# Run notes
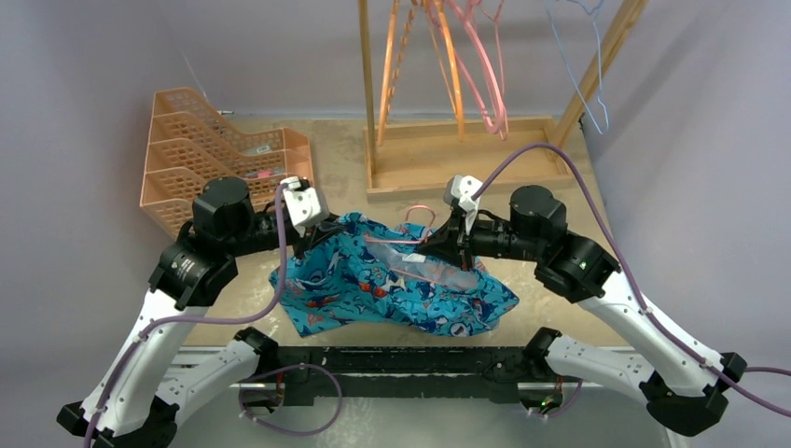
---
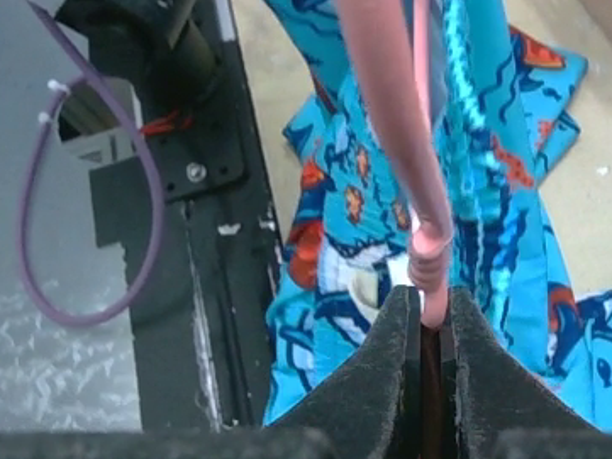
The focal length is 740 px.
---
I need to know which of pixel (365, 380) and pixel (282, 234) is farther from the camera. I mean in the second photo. pixel (282, 234)
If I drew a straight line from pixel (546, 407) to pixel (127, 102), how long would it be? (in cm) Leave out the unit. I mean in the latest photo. 55.5
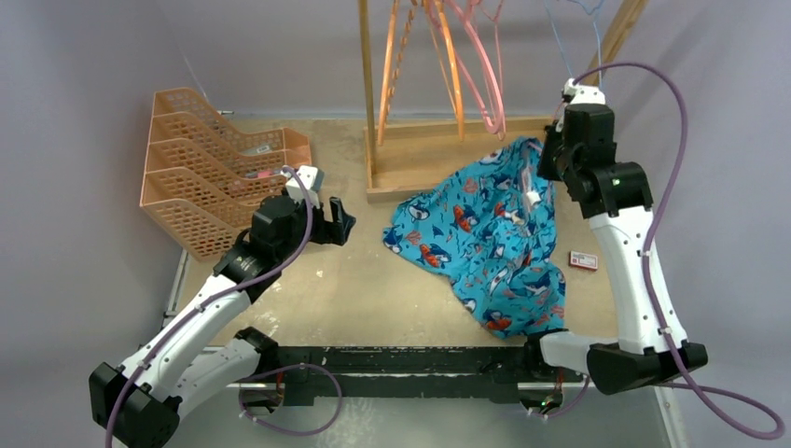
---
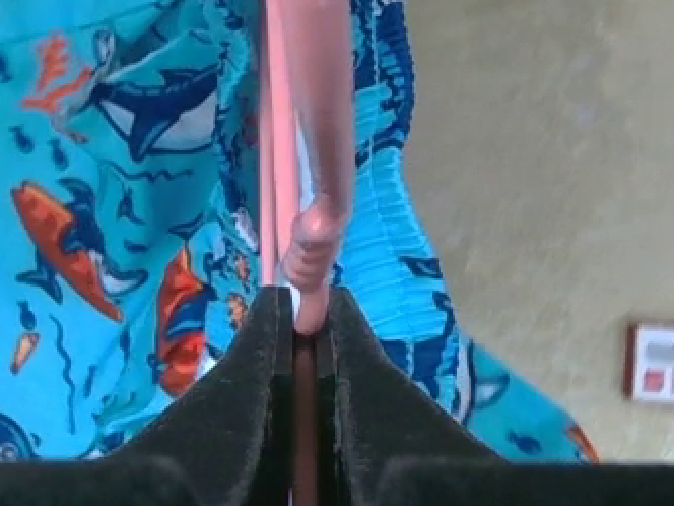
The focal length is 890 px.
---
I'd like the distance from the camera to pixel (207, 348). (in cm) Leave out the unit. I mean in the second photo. 50.1
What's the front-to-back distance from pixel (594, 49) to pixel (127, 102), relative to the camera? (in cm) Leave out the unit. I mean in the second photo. 8.7
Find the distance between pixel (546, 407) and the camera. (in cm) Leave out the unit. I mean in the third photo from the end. 8.1
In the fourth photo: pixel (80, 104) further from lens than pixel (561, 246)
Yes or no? No
